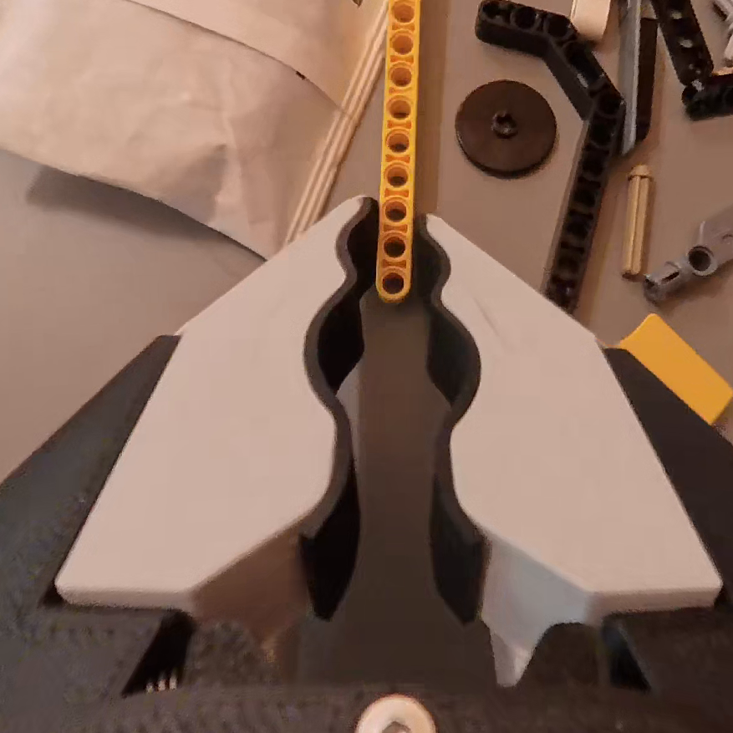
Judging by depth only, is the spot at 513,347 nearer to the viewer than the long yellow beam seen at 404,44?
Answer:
yes
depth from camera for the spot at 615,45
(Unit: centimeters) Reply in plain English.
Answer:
Roughly 15.6 cm.
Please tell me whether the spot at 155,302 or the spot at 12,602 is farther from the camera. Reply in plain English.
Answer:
The spot at 155,302 is more distant.
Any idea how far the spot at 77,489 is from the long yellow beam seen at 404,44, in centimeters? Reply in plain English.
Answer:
Somewhere around 12.0 cm.
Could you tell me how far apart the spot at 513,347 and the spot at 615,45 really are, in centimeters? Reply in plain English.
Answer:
I get 10.7 cm.
